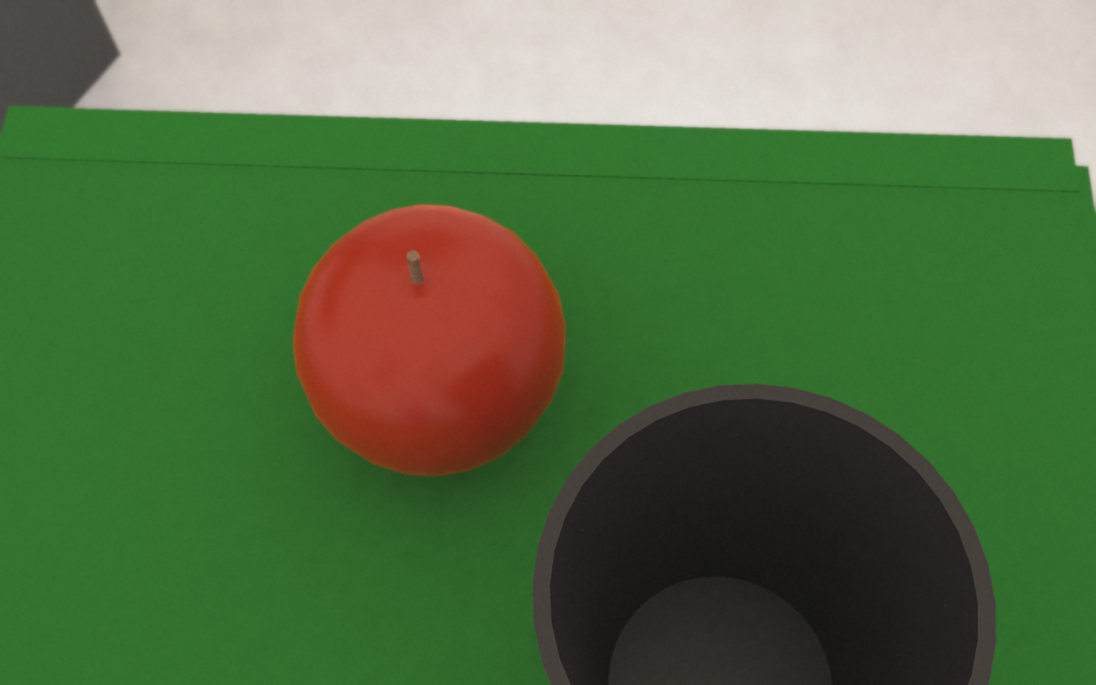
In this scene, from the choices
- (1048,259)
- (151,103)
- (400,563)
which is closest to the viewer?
(400,563)

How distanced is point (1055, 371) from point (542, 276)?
0.133 meters

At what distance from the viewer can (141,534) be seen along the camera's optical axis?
0.318m

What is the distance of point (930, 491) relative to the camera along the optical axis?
239mm

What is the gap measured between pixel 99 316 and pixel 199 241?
32mm

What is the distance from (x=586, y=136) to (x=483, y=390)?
4.28 inches

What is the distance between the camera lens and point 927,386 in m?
0.332

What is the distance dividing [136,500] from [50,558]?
0.023 m

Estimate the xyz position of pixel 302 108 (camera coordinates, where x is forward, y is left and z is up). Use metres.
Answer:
(1.830, 0.333, 0.318)

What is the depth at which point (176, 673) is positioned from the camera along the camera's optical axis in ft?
0.996

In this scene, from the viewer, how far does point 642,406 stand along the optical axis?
1.085 feet

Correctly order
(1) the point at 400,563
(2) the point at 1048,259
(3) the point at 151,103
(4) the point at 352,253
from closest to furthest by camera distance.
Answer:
(4) the point at 352,253 → (1) the point at 400,563 → (2) the point at 1048,259 → (3) the point at 151,103

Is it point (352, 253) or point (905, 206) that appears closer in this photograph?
point (352, 253)

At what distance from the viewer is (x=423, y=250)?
0.286m

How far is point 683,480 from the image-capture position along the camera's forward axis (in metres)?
0.268

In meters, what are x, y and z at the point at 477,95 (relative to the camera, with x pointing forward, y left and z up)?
(1.835, 0.096, 0.336)

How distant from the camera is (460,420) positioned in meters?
0.284

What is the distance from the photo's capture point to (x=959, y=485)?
0.320 m

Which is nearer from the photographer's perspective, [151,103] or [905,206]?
[905,206]

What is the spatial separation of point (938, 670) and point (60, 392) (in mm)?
218

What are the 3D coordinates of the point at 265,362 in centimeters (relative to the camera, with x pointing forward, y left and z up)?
(33.8, 7.1, -0.5)

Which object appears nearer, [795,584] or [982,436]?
[795,584]

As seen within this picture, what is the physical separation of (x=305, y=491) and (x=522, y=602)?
0.059 m
